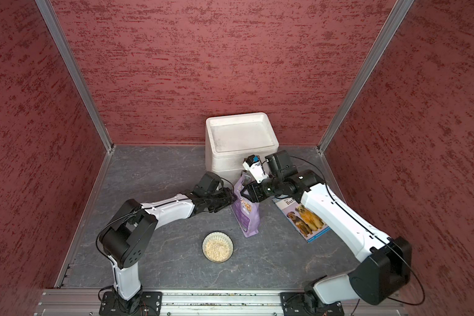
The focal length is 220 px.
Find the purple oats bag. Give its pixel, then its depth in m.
(245, 211), 0.827 m
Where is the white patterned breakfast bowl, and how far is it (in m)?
(217, 246), 0.824 m
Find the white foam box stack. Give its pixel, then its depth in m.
(229, 139), 0.934 m
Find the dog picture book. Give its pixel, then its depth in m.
(298, 213), 0.968 m
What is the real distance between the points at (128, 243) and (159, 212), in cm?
10.0
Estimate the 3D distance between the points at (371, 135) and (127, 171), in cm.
110.5
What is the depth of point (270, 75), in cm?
95.2
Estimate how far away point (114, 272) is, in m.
0.549
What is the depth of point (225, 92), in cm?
100.5
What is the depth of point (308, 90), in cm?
100.4
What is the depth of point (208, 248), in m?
0.843
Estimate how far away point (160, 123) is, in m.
1.156
